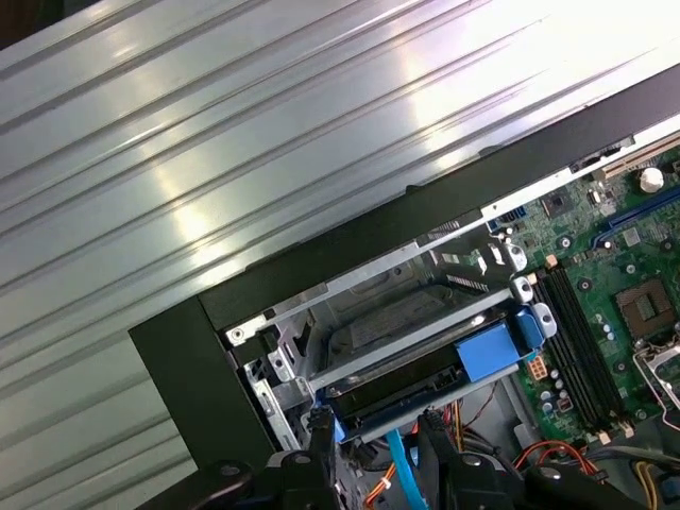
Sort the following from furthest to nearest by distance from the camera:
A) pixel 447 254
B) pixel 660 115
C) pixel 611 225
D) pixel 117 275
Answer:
pixel 117 275, pixel 611 225, pixel 447 254, pixel 660 115

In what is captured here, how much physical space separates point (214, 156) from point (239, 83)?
0.065 meters

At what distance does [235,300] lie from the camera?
185mm

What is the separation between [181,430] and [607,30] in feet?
1.434

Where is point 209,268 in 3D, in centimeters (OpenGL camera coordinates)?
(-11.2, -0.7, -36.1)

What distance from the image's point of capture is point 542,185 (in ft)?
0.622

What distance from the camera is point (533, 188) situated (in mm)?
190

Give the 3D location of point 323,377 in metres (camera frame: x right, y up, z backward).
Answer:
(-0.008, -0.058, -0.207)

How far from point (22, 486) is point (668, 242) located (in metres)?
0.594

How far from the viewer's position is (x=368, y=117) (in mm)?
356

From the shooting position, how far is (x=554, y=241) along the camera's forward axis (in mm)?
344

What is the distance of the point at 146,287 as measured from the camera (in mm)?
362

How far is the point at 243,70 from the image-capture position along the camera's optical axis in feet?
1.155

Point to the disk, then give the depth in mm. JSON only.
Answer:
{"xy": [426, 376], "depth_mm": 208}

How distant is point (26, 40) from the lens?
1.138 ft

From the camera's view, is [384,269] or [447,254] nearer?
[384,269]

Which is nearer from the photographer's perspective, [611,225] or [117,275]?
[611,225]

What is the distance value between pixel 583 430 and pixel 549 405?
1.71 inches
